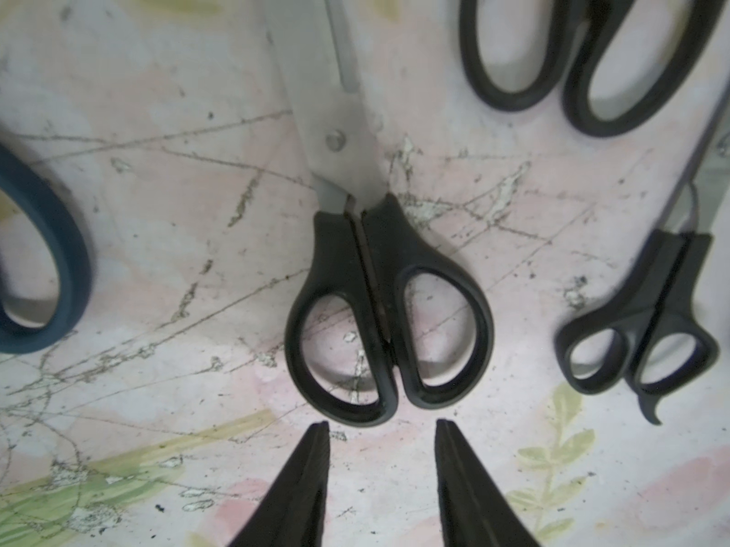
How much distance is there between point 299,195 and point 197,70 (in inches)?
1.37

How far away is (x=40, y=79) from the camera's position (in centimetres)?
7.5

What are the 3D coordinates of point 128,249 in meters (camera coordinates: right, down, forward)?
(-0.068, -0.007, 0.094)

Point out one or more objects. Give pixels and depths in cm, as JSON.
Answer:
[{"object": "dark blue-handled scissors", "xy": [21, 264], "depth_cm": 9.6}, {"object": "black-handled steel scissors", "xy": [388, 307], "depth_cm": 9.3}, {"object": "slender hook-handled scissors", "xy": [650, 322], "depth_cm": 10.1}]

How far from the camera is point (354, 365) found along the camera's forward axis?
11.4 centimetres

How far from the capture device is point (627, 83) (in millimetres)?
74

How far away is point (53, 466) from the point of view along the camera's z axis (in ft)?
0.443

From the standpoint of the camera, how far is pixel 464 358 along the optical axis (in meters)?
0.114

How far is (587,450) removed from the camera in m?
0.139

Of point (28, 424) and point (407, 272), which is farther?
point (28, 424)

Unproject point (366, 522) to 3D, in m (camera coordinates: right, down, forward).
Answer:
(0.001, 0.119, 0.160)

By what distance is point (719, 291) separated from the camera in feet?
0.337

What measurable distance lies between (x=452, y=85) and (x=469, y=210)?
3.2cm

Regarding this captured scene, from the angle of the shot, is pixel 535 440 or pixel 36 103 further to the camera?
pixel 535 440

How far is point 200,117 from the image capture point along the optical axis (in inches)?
3.09

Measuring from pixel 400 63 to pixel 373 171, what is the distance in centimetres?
2.5

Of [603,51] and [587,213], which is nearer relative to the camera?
[603,51]

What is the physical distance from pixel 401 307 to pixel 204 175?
64mm
